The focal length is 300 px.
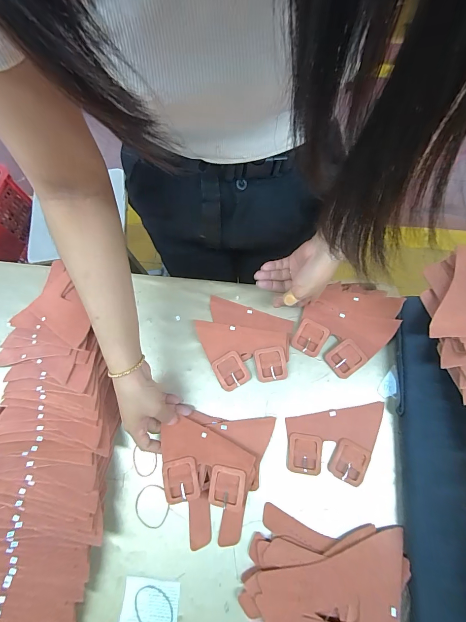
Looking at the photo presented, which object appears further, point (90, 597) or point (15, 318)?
point (15, 318)

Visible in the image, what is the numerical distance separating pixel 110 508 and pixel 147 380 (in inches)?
7.99

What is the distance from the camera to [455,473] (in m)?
0.389

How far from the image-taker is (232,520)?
408 millimetres

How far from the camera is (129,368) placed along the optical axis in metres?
0.364

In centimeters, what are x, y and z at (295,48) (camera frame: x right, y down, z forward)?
(3.5, -14.7, 16.8)

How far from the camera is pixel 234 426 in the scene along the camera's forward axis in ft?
1.449

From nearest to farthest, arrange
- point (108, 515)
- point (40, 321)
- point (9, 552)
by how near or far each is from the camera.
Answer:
point (9, 552) → point (108, 515) → point (40, 321)

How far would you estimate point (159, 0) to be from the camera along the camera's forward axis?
6.37 inches

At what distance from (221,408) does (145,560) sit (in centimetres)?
21.5

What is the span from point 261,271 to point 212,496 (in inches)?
12.70

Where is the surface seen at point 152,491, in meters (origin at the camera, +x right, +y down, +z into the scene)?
(-0.114, 0.255, 0.424)

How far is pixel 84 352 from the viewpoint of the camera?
44.6cm

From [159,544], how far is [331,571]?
22.4cm

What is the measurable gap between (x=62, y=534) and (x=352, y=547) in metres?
0.364

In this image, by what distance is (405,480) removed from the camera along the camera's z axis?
0.410 m

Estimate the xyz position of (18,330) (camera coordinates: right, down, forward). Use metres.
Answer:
(-0.357, 0.032, 0.500)

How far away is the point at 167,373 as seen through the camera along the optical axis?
48.2 cm

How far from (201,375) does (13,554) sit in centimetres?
30.7

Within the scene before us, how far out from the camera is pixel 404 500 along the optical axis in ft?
1.323

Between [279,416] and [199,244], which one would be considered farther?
[199,244]

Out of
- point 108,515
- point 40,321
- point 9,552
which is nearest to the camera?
point 9,552

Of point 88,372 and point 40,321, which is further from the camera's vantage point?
point 40,321
